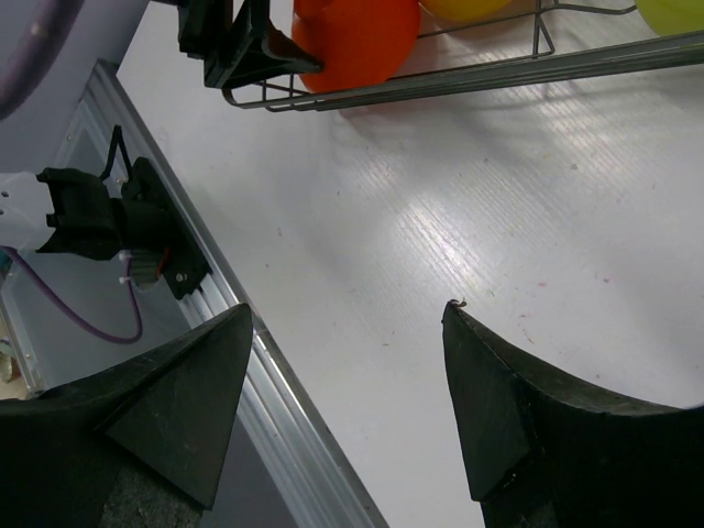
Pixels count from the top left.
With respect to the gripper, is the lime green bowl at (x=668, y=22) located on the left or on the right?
Right, as far as I can tell.
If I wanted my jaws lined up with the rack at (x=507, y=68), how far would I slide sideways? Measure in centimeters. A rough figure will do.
About 10 cm right, I think.
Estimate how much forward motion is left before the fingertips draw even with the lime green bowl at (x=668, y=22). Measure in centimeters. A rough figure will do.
Around 15 cm to go.
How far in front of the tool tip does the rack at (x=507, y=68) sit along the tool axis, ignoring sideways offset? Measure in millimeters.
That'd be 211 mm.
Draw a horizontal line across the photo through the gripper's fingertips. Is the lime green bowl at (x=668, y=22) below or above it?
In the photo, the lime green bowl at (x=668, y=22) is above the gripper's fingertips.
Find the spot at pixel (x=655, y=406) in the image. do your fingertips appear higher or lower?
The fingertips are higher in the image.
